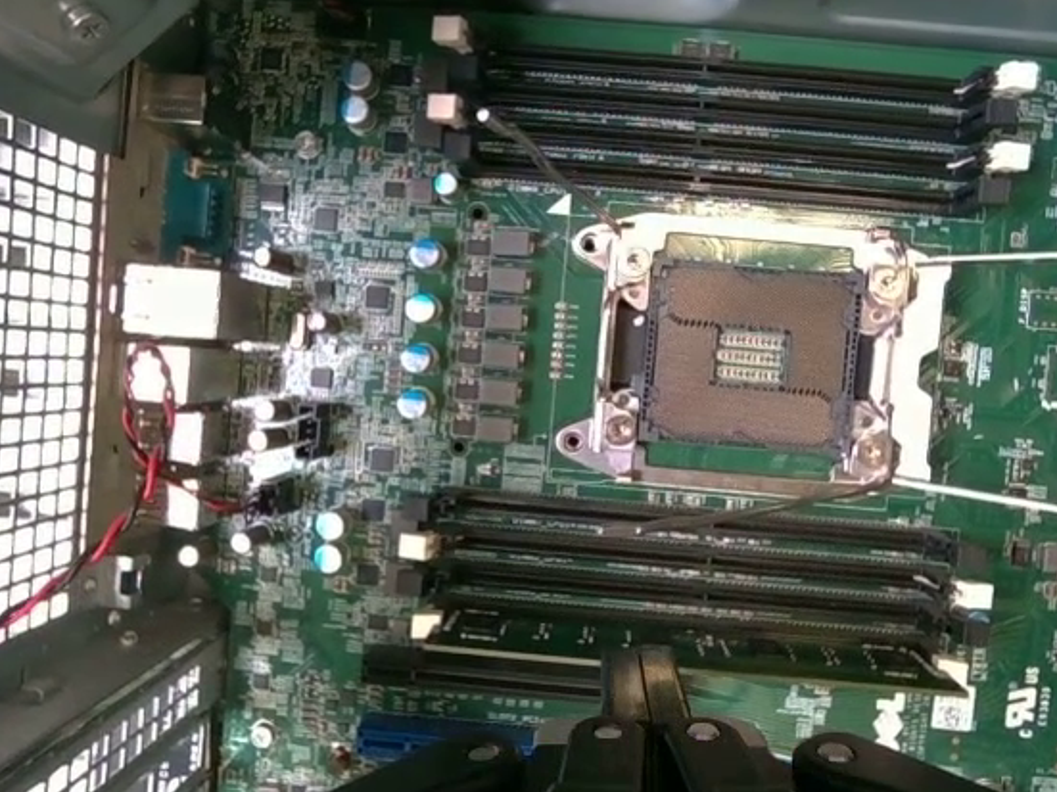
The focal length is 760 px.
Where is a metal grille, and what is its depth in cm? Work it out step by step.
Pixel: (35, 181)
Edges: (36, 127), (36, 587)
Span in pixels = 587 - 127 = 460 px
Real span: about 10.2 cm
Depth = focal length * real span / span in pixels = 760 * 10.2 / 460 = 16.9 cm
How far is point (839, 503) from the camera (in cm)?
21.3
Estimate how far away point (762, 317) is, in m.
0.212
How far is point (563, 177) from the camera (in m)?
0.212
